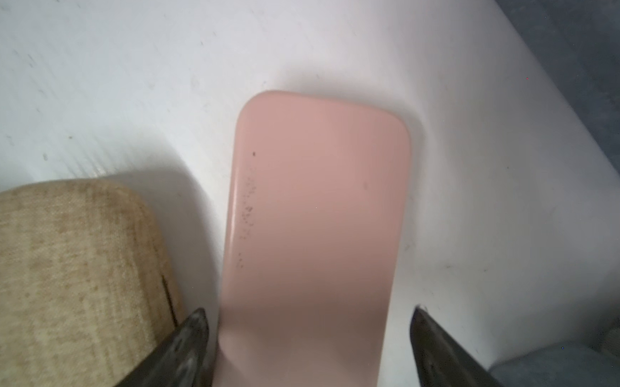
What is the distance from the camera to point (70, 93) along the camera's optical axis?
0.097 meters

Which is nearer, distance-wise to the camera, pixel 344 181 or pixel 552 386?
pixel 344 181

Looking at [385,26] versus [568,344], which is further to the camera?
[568,344]

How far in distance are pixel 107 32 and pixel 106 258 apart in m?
0.087

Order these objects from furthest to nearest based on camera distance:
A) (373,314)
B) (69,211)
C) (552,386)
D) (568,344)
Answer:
(568,344) > (552,386) > (373,314) > (69,211)

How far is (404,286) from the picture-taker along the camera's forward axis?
136mm

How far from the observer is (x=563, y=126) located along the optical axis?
0.446 feet

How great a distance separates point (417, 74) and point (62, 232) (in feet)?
0.521

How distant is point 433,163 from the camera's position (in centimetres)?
12.7

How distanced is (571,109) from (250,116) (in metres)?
0.171

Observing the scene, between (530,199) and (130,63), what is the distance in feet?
0.698

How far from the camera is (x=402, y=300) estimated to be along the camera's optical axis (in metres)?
0.137

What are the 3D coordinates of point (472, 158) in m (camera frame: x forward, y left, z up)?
(0.130, -0.087, 0.018)

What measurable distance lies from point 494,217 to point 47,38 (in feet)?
0.747

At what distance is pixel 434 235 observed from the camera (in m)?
0.133

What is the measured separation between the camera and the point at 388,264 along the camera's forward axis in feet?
0.333

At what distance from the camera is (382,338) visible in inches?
4.17

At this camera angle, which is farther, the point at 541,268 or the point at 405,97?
the point at 541,268

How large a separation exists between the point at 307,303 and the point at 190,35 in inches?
4.62

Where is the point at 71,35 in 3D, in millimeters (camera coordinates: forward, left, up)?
(94, 100, 61)

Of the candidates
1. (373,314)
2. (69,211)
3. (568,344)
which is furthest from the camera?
(568,344)

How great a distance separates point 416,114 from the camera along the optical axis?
12.1 cm

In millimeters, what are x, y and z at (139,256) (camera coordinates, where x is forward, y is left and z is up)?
(85, 62, -21)
